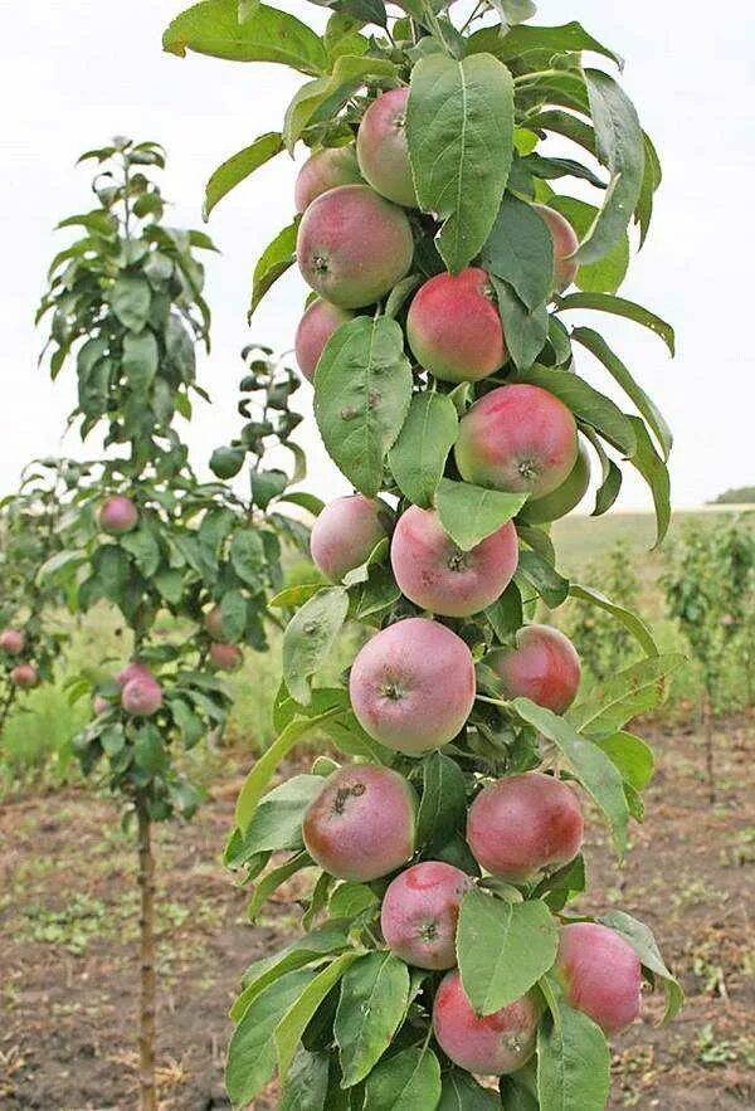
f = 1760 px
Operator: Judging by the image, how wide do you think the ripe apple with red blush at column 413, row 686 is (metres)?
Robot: 0.074 meters.
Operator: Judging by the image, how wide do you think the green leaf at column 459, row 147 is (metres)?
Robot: 0.055 meters.
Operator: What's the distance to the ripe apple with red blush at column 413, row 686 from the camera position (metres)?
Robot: 0.962 meters.
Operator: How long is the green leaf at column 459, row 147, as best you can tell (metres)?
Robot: 0.111 meters.
